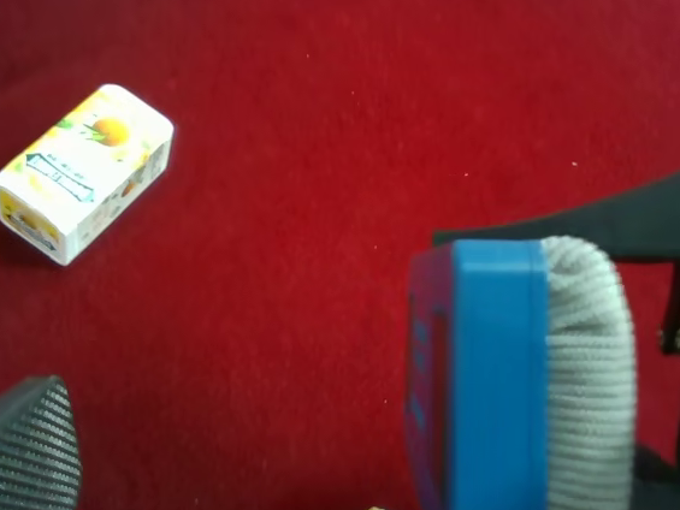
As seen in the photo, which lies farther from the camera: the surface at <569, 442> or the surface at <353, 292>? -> Of the two, the surface at <569, 442> and the surface at <353, 292>, the farther is the surface at <353, 292>.
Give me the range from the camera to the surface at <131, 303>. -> The depth of the surface at <131, 303> is 36.3 cm.
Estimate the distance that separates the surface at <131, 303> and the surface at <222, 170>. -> Taking depth into account, the surface at <131, 303> and the surface at <222, 170> are 9.4 cm apart.
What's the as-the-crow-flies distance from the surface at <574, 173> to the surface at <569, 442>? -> In the real scene, the surface at <574, 173> and the surface at <569, 442> are separated by 41.2 cm, point to point.
